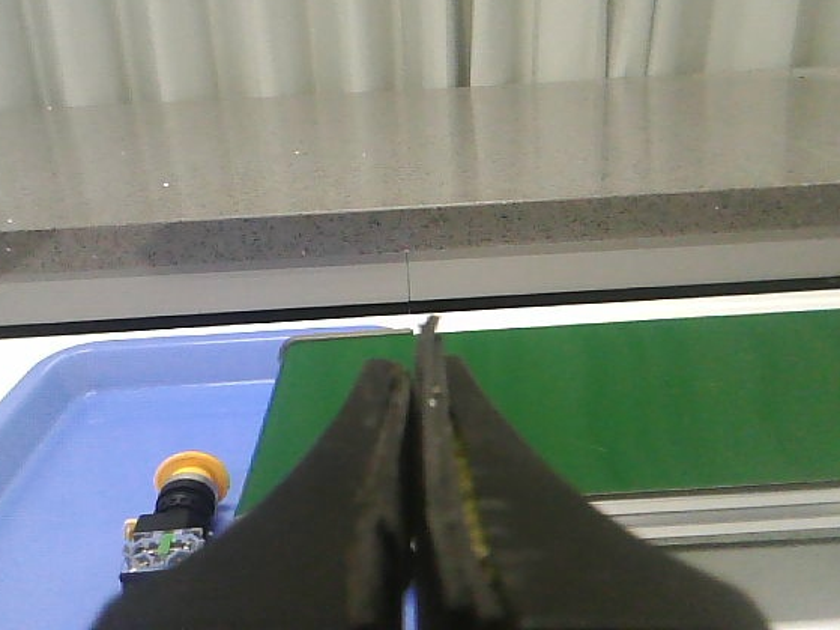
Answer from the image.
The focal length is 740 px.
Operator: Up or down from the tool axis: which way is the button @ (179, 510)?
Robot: To aim directly at the button @ (179, 510), the end effector must shift, in its own frame, down.
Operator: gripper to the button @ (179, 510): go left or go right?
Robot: Confirmed: left.
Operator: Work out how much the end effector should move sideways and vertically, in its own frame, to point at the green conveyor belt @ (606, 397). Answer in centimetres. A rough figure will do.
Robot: Move the gripper 10 centimetres to the right and 13 centimetres down.
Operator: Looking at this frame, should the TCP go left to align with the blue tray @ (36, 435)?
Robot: Yes.
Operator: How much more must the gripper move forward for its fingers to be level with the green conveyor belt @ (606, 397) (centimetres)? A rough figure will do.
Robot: About 22 centimetres.
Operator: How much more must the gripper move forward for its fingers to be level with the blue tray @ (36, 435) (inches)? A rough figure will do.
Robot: 12 inches more.
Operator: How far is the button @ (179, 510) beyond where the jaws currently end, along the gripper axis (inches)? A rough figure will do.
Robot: Still 8 inches.
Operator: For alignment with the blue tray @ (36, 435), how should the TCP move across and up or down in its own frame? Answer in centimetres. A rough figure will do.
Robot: To center the blue tray @ (36, 435) on the tool axis, the gripper moves 23 centimetres to the left and 21 centimetres down.
